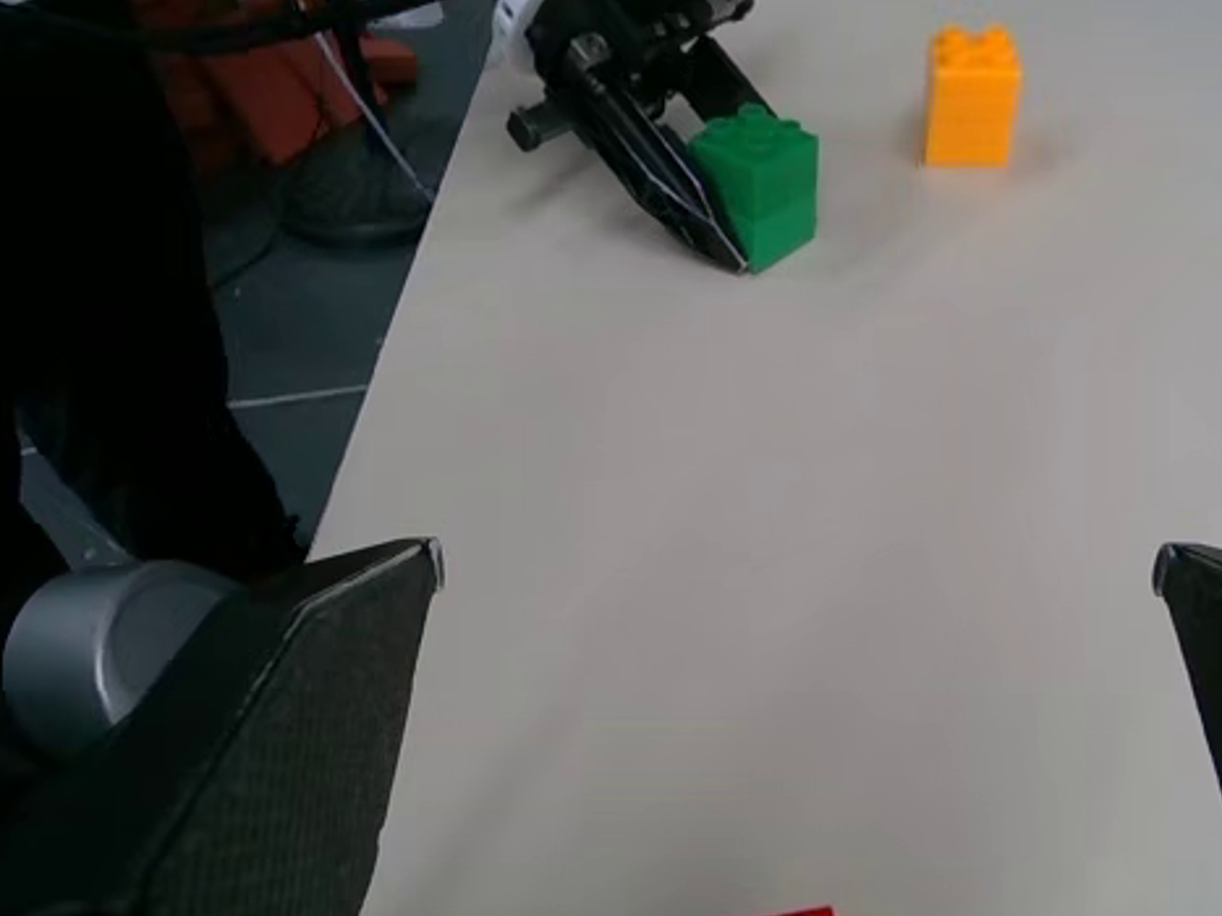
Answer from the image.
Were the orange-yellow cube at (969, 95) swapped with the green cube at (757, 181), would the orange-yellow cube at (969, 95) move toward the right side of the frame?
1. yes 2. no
2.
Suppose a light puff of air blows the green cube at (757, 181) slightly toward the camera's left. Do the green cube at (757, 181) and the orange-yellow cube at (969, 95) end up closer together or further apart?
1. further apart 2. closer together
1.
